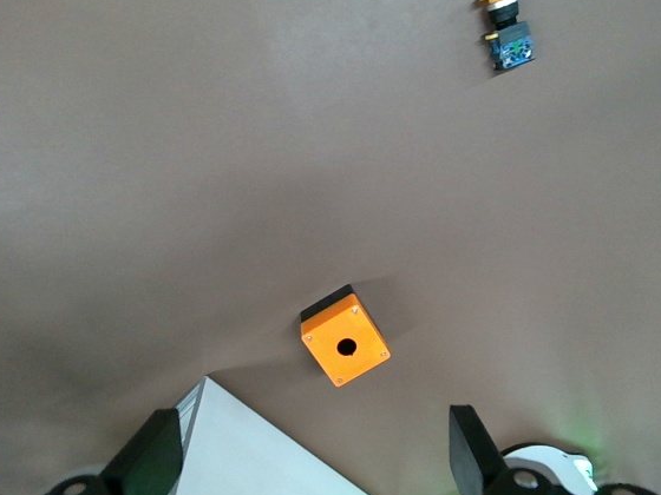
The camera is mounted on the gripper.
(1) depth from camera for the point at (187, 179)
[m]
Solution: 0.494 m
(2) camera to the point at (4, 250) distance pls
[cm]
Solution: 49.9 cm
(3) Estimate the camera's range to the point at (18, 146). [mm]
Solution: 471 mm
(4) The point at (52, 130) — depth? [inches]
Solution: 18.5 in
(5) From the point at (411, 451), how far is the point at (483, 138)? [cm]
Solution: 42.5 cm
